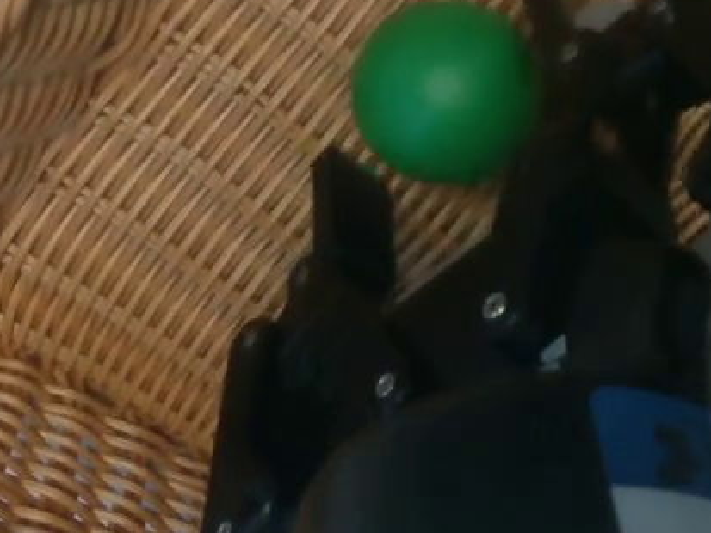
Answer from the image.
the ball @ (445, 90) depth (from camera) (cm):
23
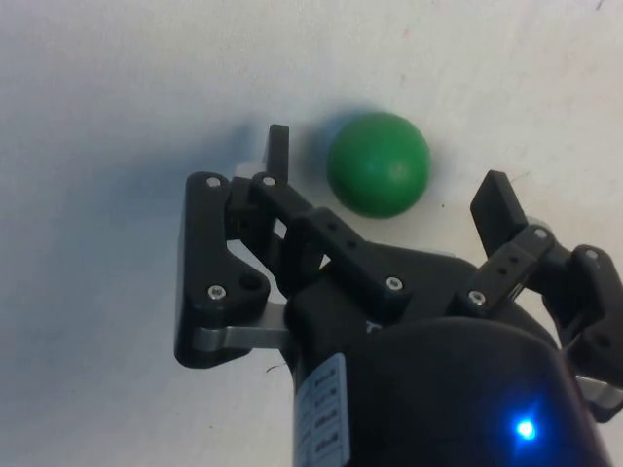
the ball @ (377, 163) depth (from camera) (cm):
23
